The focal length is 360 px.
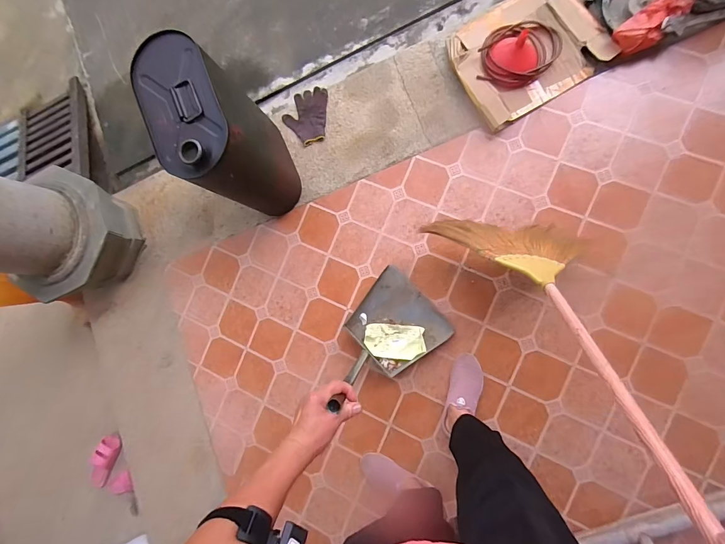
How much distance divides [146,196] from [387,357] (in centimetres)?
111.9

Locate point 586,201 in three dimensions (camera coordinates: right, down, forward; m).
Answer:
(0.696, -0.220, 1.123)

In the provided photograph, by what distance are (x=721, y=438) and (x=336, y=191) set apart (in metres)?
1.384

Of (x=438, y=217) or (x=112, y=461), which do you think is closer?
(x=438, y=217)

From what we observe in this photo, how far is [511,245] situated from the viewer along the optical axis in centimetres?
96.6

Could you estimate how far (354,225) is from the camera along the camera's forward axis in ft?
4.099

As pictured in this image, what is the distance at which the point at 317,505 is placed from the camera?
3.973ft

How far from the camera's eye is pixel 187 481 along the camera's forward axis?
128.6 centimetres

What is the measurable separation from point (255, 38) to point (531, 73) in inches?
54.70

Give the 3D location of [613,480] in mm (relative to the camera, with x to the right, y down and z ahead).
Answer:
(749, 620, 1076)

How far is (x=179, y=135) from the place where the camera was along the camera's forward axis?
0.877 m

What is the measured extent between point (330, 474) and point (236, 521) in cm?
91.9

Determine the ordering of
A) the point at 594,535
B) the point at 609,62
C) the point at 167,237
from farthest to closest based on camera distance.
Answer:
the point at 167,237 → the point at 609,62 → the point at 594,535

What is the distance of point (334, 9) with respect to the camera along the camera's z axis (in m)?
1.730

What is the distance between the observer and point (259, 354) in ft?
4.168

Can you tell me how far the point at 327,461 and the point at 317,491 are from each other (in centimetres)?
10.8

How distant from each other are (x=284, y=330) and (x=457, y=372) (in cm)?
59.2

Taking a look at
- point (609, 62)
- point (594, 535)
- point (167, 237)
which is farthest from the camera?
point (167, 237)

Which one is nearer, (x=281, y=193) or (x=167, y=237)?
(x=281, y=193)

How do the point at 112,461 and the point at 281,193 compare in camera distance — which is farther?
the point at 112,461

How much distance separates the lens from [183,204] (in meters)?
1.399

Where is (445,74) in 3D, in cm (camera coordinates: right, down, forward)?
(28.5, -67.3, 123.2)

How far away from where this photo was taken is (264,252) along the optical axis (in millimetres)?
1292
